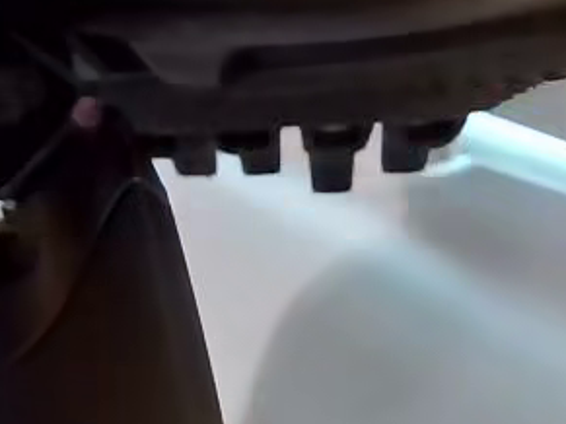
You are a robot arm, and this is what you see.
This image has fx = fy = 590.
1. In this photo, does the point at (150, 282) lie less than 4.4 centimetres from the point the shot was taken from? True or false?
False.
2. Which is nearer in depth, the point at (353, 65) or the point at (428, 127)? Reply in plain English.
Should be the point at (353, 65).
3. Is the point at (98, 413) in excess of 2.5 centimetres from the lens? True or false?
True.
